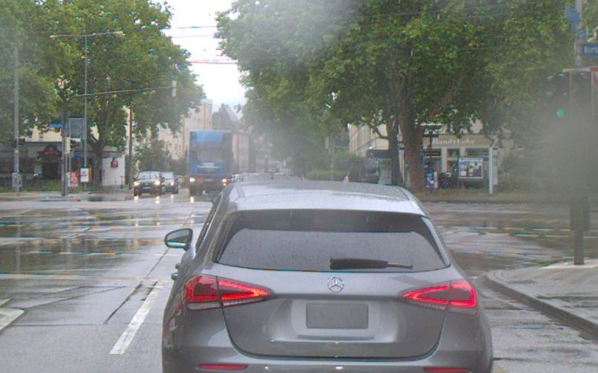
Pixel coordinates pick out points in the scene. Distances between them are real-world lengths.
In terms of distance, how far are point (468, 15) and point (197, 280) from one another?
225ft

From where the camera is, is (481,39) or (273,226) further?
(481,39)

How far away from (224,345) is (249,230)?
0.54 metres

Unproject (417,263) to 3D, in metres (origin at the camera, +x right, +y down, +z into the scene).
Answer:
(0.58, 0.36, 5.86)

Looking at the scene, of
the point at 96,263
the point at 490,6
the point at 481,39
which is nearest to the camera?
the point at 96,263

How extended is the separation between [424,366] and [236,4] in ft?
202

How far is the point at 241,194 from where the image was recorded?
19.0ft

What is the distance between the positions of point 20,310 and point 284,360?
8.06 meters

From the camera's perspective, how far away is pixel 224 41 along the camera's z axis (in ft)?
223

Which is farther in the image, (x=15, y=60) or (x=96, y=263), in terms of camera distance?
(x=15, y=60)

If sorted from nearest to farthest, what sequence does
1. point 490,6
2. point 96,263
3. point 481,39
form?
point 96,263
point 490,6
point 481,39

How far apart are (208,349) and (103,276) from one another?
0.60 metres

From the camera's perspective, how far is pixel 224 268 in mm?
5837

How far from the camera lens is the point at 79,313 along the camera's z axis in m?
12.6

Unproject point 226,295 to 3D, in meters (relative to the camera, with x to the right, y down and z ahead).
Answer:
(-0.36, 0.51, 5.83)

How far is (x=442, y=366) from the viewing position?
576cm

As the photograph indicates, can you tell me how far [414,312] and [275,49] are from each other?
59.0m

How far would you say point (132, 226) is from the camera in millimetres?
5805

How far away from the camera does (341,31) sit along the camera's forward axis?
201ft

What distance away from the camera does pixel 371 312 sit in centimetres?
586

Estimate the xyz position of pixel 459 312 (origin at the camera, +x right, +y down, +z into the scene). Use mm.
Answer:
(778, 583, 5816)

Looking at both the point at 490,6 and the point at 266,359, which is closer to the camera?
the point at 266,359

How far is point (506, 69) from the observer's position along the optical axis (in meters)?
60.2
